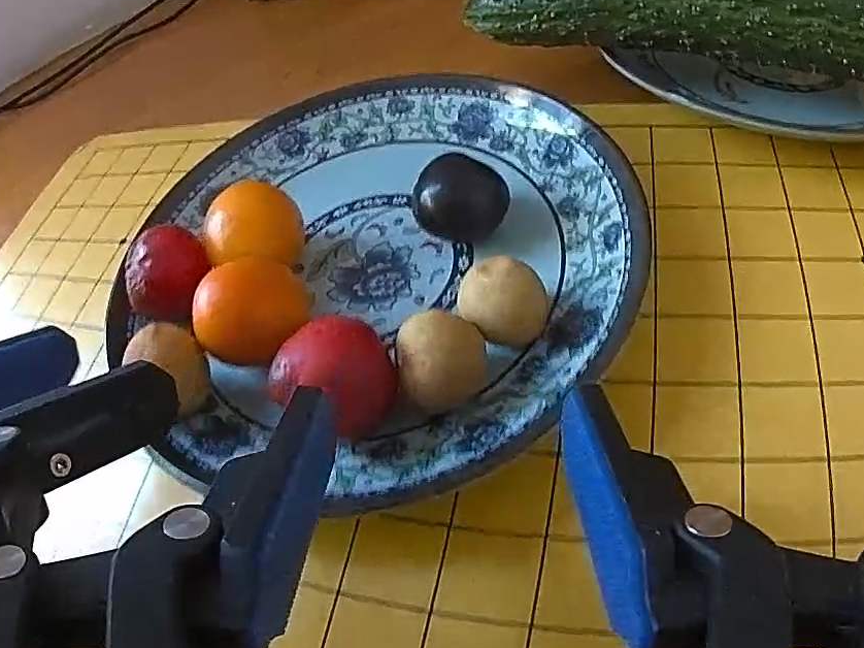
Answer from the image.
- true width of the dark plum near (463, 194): 29mm
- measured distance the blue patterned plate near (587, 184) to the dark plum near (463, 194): 42mm
